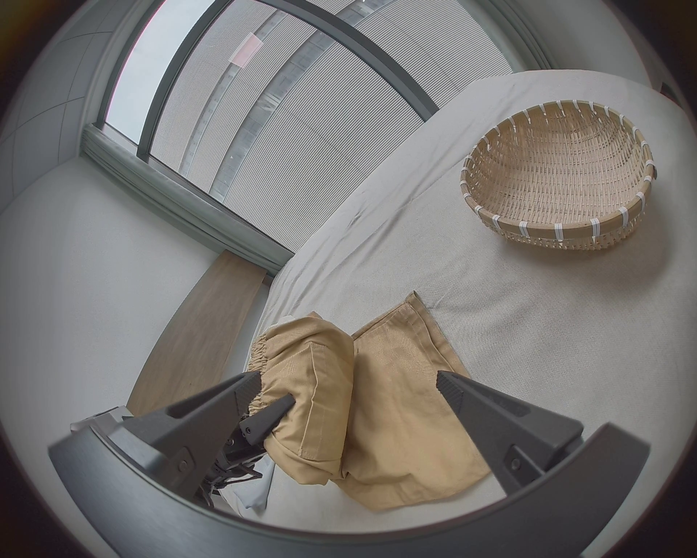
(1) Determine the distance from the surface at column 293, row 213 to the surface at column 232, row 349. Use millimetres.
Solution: 991
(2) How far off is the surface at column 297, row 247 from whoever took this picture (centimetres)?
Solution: 142.3
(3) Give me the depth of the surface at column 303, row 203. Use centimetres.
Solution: 123.9
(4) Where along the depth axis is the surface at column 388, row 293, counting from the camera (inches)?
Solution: 14.0
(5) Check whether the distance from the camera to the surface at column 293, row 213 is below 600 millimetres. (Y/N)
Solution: N
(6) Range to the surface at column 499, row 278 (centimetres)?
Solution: 19.3
